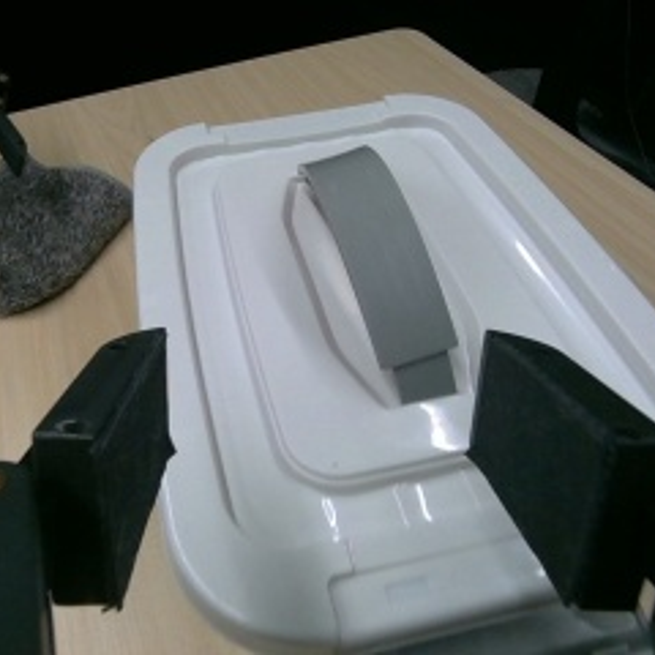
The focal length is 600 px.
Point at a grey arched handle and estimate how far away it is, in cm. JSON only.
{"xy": [358, 197], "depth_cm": 19.0}
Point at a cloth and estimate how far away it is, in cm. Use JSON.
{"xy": [20, 236], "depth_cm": 42.6}
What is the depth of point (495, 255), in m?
0.226
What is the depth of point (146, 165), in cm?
27.1
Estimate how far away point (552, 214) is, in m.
0.232
